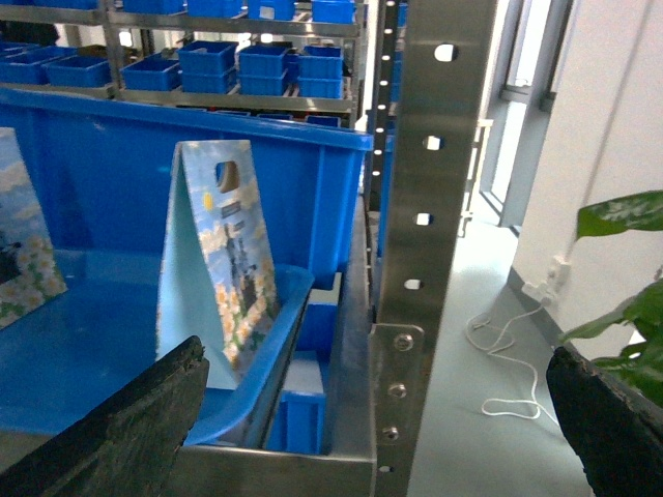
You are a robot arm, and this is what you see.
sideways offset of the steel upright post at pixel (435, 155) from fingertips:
Right 0.046 m
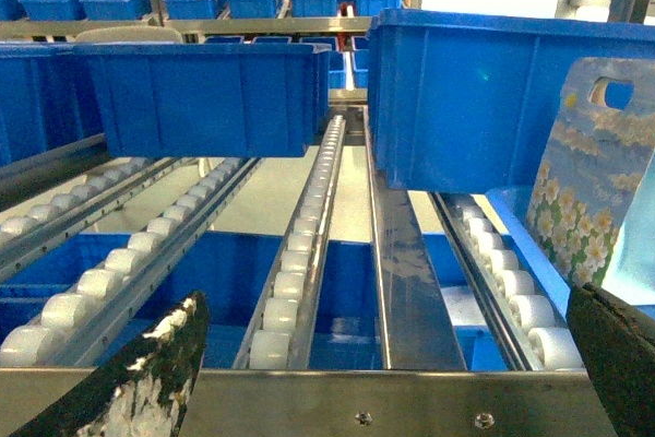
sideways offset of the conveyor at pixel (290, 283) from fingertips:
Left 0.056 m
